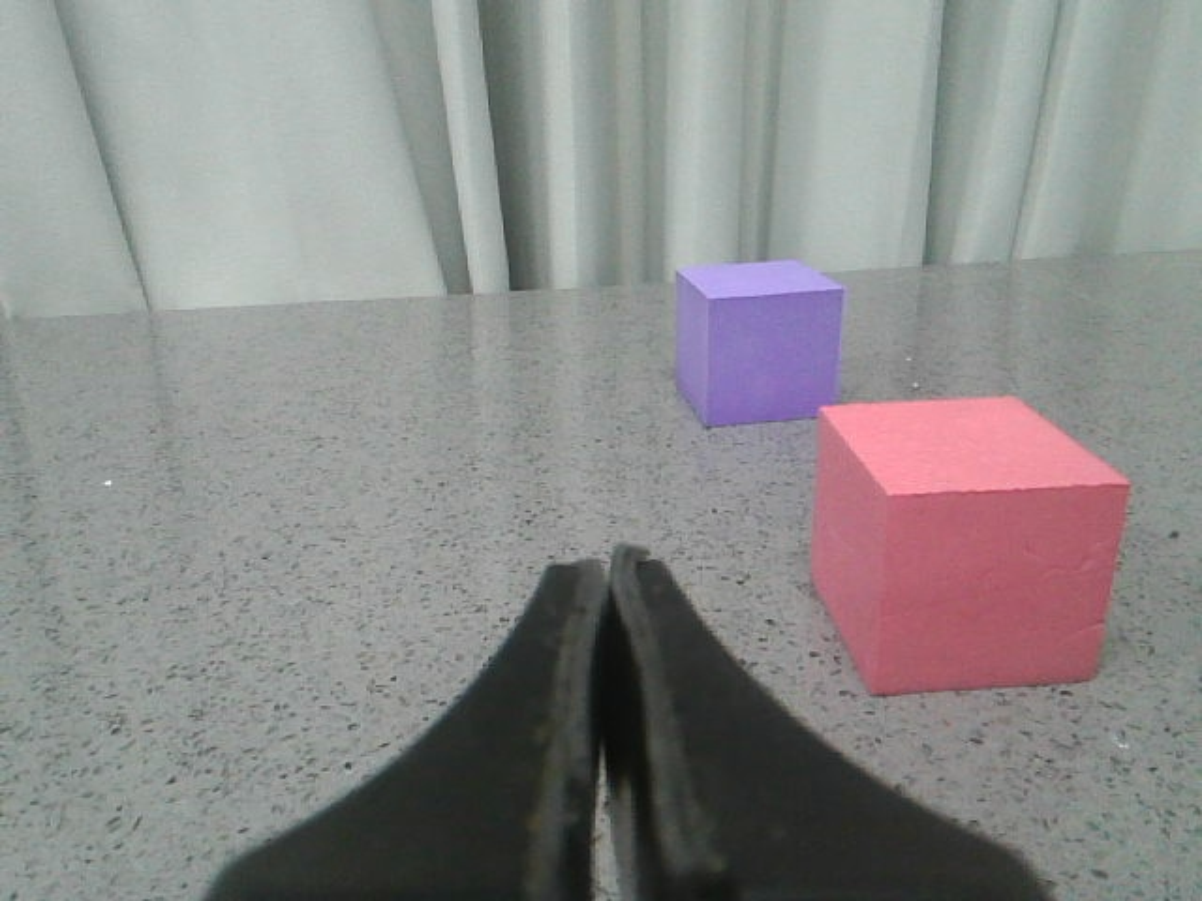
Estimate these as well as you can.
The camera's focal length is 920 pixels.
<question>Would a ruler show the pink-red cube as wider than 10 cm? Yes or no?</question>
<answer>no</answer>
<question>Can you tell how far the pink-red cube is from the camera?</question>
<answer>22.6 cm</answer>
